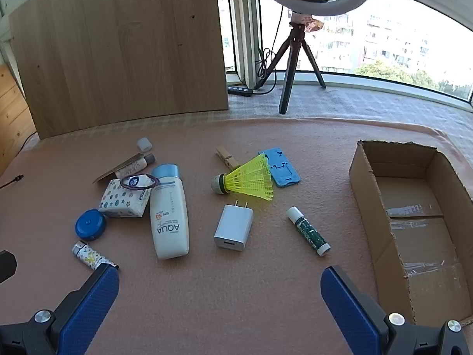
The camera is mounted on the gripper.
Considering the gripper fingers open to 70 mm, is the lotion bottle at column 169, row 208 too wide to fit between them? Reply YES or NO. -> NO.
The lotion bottle is where the shuttlecock has to end up. Which way does it move, left or right? -> Left.
Is the white charger wider than what fits between fingers that open to 20 mm? Reply YES or NO. -> YES.
Going by the photo, to move the blue disc to where the white charger is, would you go right or left? -> Right.
Would moving the box at column 119, row 202 left or right bring it to the horizontal centre of the image? -> Right.
